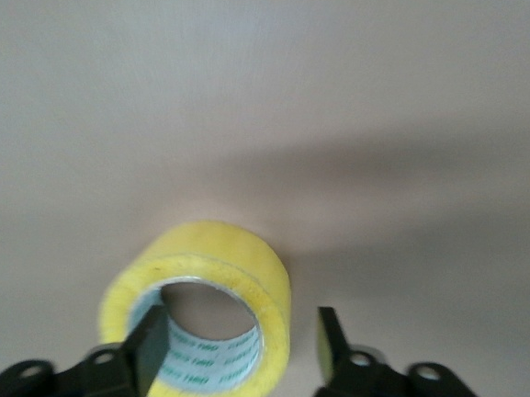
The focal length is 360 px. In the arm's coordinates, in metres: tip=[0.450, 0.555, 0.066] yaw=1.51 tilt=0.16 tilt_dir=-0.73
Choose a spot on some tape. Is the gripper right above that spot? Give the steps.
Tape: pixel (240, 261)
Where the gripper would land: (249, 304)
Error right in the picture ≈ -0.006 m
Error up in the picture ≈ 0.019 m
Picture right, in the arm's axes = (cos(yaw), sin(yaw)) = (cos(1.51), sin(1.51)) = (0.061, 0.998)
Picture up, in the arm's axes = (-sin(yaw), cos(yaw)) = (-0.998, 0.061)
Move = error right × picture right + error up × picture up = -0.006 × (0.061, 0.998) + 0.019 × (-0.998, 0.061) = (-0.019, -0.005) m
Target = tip + move = (0.450, 0.555) + (-0.019, -0.005) = (0.431, 0.550) m
Distance to move = √((-0.019)² + (-0.005)²) = 0.01965 m
Lined up (within 0.02 m)? 0.01965 < 0.02, so yes
